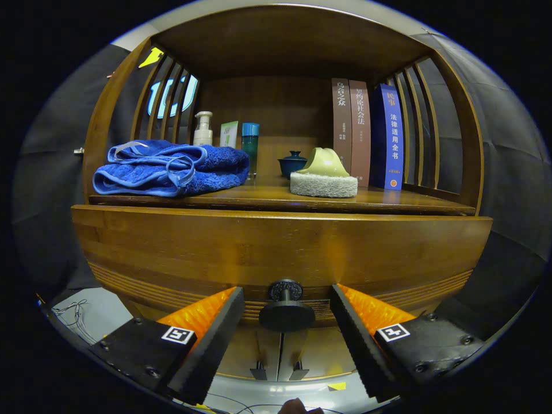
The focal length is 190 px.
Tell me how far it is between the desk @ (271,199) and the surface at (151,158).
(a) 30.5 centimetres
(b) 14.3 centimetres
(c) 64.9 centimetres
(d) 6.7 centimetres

b

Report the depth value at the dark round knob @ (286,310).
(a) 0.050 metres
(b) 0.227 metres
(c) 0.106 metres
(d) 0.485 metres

c

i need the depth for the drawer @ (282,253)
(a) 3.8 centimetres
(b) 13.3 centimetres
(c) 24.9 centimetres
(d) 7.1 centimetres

b

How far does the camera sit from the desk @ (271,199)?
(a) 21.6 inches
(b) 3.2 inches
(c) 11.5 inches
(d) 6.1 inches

d

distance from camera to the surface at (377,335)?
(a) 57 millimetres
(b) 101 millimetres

a

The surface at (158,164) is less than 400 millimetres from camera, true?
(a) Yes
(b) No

a

